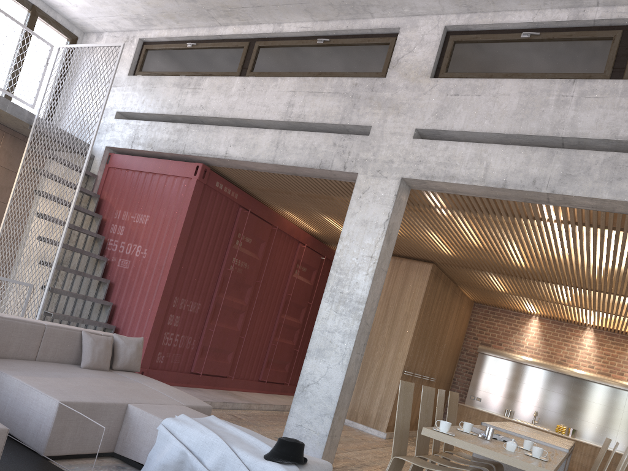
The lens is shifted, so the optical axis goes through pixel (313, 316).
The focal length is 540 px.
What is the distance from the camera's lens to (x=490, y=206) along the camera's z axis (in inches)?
235

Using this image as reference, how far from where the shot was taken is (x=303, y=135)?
21.2ft

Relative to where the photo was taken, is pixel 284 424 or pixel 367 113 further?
pixel 284 424

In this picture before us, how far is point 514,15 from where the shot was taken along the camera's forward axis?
5511mm

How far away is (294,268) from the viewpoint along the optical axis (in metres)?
9.86

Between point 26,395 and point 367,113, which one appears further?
point 367,113

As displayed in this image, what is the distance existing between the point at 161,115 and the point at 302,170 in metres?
2.64

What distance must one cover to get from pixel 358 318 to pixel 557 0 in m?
3.65

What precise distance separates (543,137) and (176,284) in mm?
4874

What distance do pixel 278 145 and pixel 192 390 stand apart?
12.2 ft

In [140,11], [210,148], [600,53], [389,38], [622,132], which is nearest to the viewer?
[622,132]

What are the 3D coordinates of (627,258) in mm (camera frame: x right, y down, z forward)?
(3684, -683, 6329)

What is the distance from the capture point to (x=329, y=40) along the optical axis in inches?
260

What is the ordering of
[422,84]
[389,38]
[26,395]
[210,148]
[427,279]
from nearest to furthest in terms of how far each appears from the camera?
[26,395] → [422,84] → [389,38] → [210,148] → [427,279]

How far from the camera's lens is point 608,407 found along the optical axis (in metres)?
11.0

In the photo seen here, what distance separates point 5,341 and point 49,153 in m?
4.02

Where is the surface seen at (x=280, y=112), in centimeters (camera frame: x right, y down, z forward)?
(-42, -254, 670)

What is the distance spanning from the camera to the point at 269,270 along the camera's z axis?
30.4 feet

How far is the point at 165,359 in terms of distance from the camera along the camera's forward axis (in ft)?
24.9

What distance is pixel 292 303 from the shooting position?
1011cm

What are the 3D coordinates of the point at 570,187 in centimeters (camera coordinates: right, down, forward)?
(237, -120, 498)

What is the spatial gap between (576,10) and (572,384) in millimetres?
8128

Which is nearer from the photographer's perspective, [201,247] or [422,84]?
[422,84]
